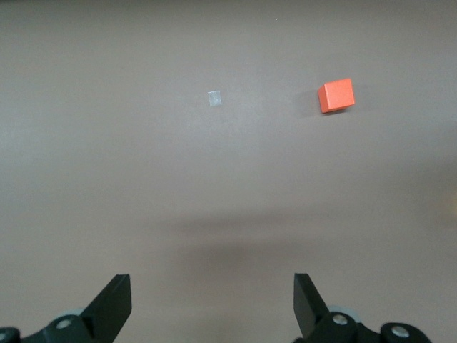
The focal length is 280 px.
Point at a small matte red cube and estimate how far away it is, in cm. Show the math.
Location: (335, 93)
Opposite edges: (319, 99), (352, 92)
Size in the image = √((352 − 319)² + (99 − 92)²) = 34 px
Physical size ≈ 6.1 cm
Distance = focal length × physical size / size in the image = 280 × 6.1 / 34 = 50.2 cm
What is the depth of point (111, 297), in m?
0.13
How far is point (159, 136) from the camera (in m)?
0.58
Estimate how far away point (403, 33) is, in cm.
54.2
